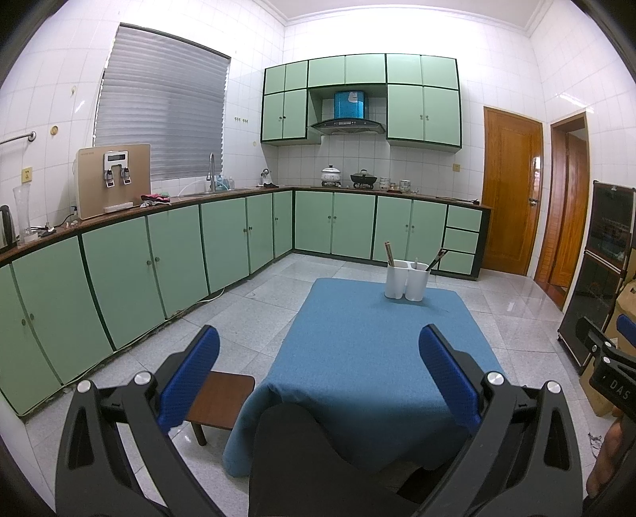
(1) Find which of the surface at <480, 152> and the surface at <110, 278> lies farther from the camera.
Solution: The surface at <480, 152>
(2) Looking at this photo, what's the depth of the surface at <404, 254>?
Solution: 2.44 m
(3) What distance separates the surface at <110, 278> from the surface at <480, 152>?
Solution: 3.53 m
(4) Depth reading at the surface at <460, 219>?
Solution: 2.10 m
